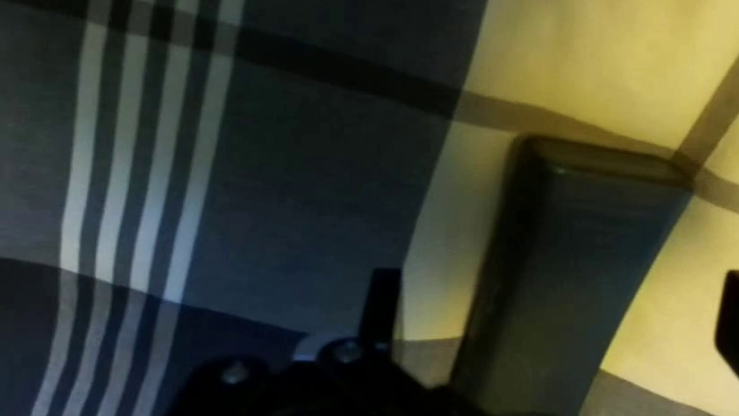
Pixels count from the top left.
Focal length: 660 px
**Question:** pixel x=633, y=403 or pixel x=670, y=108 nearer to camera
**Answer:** pixel x=670, y=108

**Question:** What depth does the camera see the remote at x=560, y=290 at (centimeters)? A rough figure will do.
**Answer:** about 19cm

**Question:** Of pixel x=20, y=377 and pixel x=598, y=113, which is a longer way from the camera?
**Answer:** pixel x=20, y=377

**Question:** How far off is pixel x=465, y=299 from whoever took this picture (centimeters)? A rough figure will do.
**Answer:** about 20cm

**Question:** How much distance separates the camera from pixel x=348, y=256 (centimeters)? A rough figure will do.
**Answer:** about 20cm

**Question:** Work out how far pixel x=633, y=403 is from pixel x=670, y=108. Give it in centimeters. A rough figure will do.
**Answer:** about 11cm

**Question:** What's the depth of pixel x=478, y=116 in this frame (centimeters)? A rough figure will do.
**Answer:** about 18cm

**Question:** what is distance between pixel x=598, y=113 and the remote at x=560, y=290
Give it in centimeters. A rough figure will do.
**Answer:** about 5cm

